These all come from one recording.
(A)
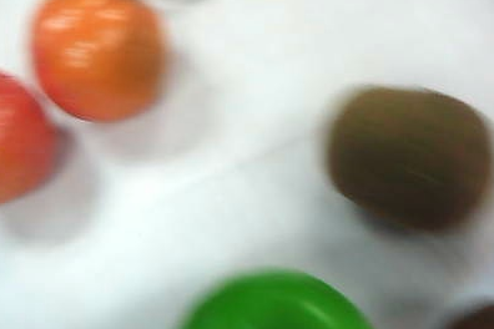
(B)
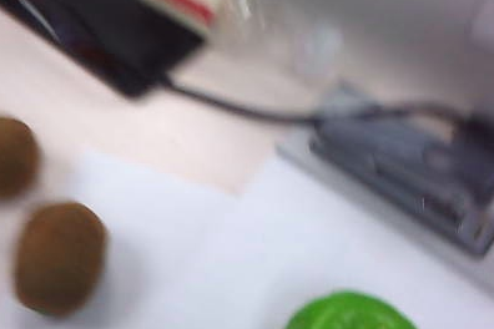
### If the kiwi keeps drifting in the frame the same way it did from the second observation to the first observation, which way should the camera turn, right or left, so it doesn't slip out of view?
Right.

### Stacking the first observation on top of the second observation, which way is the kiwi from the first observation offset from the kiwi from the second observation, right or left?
Right.

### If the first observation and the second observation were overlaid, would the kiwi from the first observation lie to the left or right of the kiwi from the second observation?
Right.

